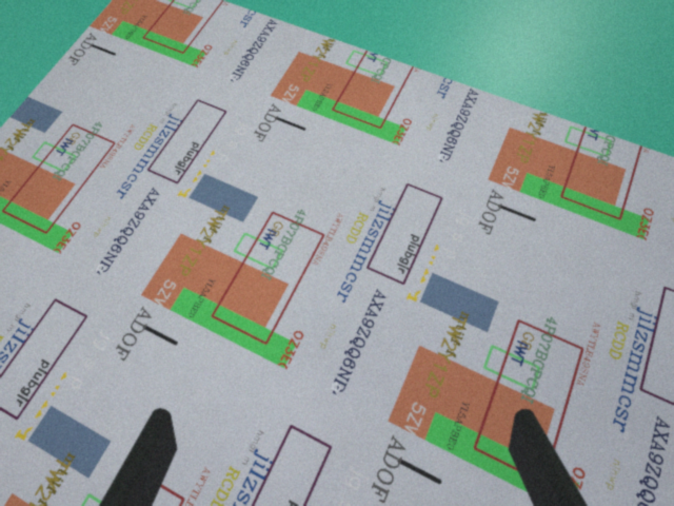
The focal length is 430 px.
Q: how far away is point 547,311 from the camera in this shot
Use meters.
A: 0.137 m.
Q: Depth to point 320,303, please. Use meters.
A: 0.140 m.
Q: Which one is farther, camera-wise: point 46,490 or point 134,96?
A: Point 134,96.
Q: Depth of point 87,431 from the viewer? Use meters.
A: 0.129 m.
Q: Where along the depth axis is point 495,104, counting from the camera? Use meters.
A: 0.165 m.
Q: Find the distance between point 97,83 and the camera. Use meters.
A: 0.174 m.
